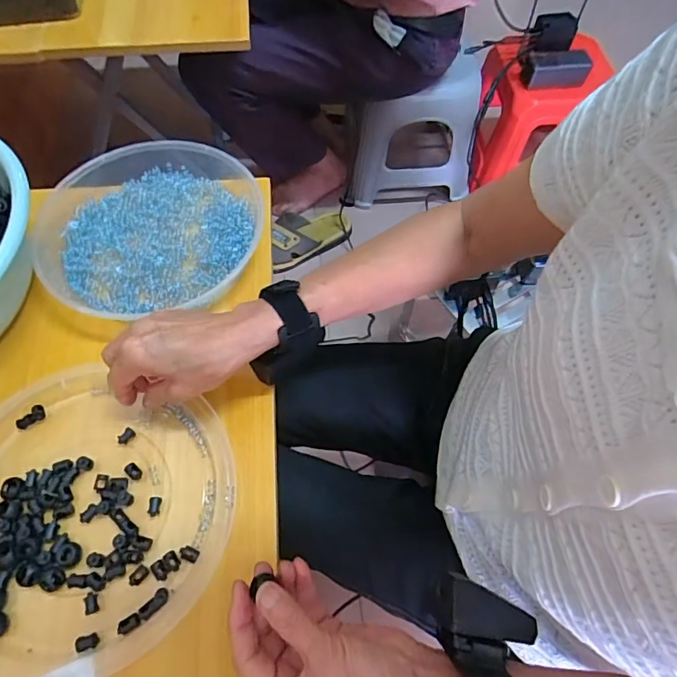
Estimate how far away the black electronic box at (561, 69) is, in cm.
101.0
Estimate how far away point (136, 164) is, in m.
0.476
